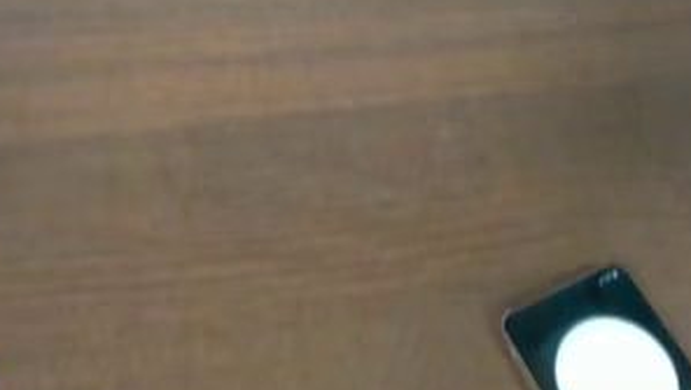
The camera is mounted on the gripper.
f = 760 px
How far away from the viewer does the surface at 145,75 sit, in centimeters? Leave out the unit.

41.0

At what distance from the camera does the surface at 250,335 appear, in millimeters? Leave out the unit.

352

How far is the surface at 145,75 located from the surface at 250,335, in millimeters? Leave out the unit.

155

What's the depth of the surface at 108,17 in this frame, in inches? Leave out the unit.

16.7

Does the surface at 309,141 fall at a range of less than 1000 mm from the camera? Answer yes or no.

Yes

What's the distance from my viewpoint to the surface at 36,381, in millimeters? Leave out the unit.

337

